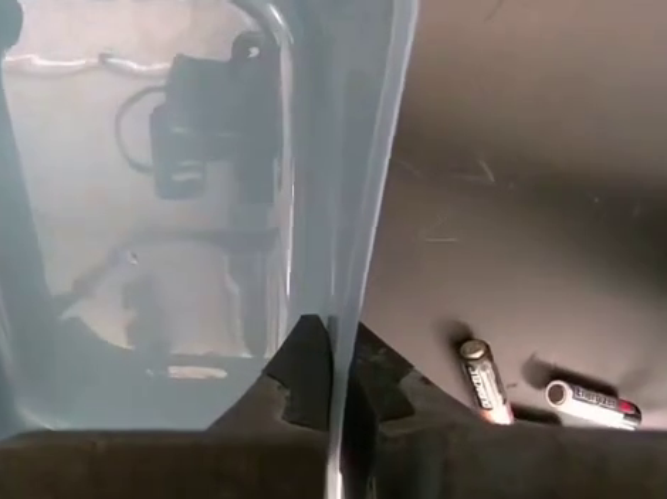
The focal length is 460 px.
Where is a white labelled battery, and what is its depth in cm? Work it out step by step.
Location: (586, 404)
Edges: (546, 391), (641, 421)
Span in pixels = sqrt((641 - 546)^2 + (421 - 391)^2) = 100 px
True span ≈ 5.2 cm
Distance = focal length * true span / span in pixels = 460 * 5.2 / 100 = 23.9 cm
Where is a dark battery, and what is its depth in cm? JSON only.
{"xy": [476, 356], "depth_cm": 21.0}
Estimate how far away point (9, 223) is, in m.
0.16
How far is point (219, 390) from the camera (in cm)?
19.7
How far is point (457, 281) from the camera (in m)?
0.19
